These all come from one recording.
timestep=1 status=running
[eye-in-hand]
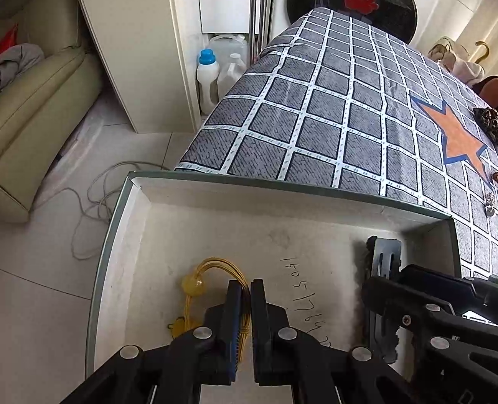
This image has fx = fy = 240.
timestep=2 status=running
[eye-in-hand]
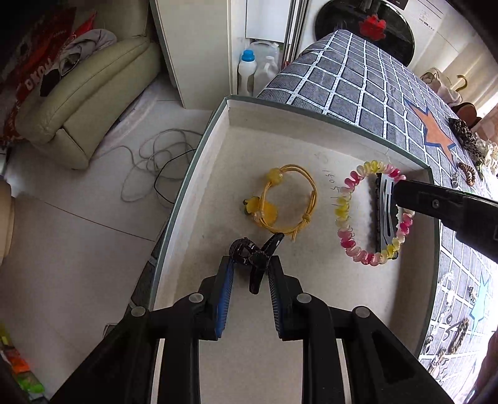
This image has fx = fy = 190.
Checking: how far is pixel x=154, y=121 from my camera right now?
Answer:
0.839 metres
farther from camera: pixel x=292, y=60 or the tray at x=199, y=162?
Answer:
pixel x=292, y=60
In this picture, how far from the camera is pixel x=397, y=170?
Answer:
0.110 metres
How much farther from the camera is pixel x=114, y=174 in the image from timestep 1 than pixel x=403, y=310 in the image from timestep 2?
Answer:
0.693 metres
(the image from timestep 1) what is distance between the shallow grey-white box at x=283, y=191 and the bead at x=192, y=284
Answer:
0.072 metres
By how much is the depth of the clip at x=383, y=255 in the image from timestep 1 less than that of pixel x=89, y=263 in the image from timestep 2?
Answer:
0.507 metres
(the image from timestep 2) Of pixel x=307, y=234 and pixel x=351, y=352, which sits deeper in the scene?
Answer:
pixel x=307, y=234
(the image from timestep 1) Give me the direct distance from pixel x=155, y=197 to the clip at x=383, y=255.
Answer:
0.149 metres
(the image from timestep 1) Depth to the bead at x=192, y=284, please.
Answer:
0.122 metres
